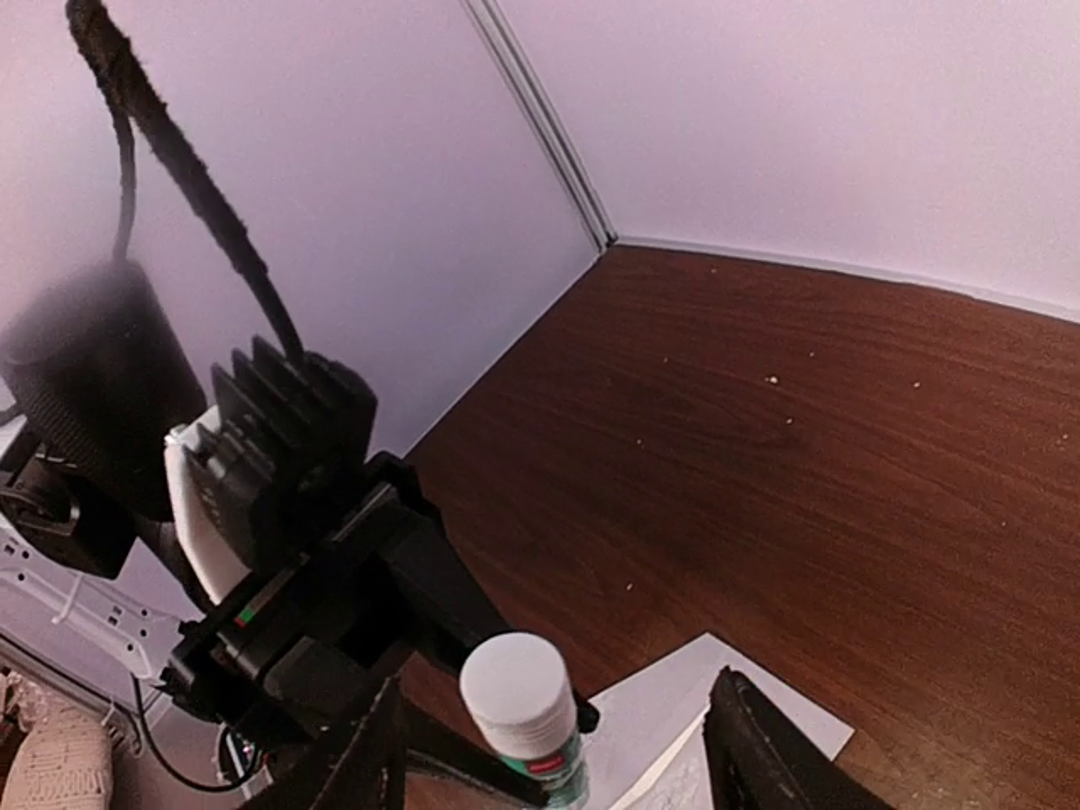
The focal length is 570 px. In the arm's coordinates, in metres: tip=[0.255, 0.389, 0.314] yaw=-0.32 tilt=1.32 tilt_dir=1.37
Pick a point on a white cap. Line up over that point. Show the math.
White cap: at (515, 682)
Where the gripper would land: below the image
Offset right in the image ~ -0.016 m
Offset up in the image ~ 0.013 m
Image right, in the arm's axes = (cos(yaw), sin(yaw)) = (cos(-0.32), sin(-0.32)) = (0.949, -0.315)
Image up, in the arm's axes = (-sin(yaw), cos(yaw)) = (0.315, 0.949)
Move = offset right * image right + offset up * image up = -0.016 * (0.949, -0.315) + 0.013 * (0.315, 0.949) = (-0.011, 0.017) m
Target = tip + move = (0.255, 0.389) + (-0.011, 0.017) = (0.244, 0.406) m
Distance to move = sqrt((-0.011)**2 + 0.017**2) = 0.02025 m
Lined up before the move (within 0.02 m)? 0.02025 >= 0.02, so no
